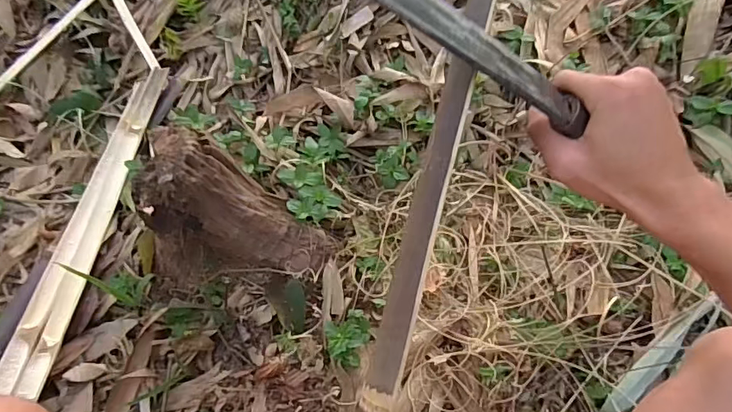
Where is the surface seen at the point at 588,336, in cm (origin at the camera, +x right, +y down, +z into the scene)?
(31.0, 18.2, 68.8)

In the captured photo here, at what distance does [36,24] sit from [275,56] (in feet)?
1.882

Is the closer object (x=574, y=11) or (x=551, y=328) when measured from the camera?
(x=551, y=328)

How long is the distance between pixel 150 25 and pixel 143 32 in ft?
0.074

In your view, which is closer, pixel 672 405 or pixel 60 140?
pixel 672 405

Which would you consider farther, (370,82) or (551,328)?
(370,82)

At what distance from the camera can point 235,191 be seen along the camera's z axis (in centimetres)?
67.1

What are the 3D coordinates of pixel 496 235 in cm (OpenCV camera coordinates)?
(21.4, 4.8, 81.3)

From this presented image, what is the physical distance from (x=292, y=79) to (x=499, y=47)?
0.770 m

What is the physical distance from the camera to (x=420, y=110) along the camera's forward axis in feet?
3.013

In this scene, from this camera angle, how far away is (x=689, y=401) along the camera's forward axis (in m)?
0.378

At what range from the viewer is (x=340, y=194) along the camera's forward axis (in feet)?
2.747

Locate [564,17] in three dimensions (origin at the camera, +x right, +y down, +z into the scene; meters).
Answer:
(0.399, -0.379, 0.993)

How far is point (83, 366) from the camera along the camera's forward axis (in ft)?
2.383

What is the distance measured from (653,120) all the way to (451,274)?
461 mm

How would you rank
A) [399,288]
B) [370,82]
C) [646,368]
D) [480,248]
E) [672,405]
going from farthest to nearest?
[370,82] > [480,248] > [646,368] > [672,405] > [399,288]

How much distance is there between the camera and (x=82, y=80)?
1019mm

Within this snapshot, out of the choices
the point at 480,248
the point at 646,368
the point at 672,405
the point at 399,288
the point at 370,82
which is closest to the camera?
the point at 399,288

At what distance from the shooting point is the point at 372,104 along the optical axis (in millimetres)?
894

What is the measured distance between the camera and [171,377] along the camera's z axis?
70.0cm

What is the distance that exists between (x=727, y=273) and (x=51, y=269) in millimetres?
846

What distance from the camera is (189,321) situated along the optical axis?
28.35 inches

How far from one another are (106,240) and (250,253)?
0.271 meters
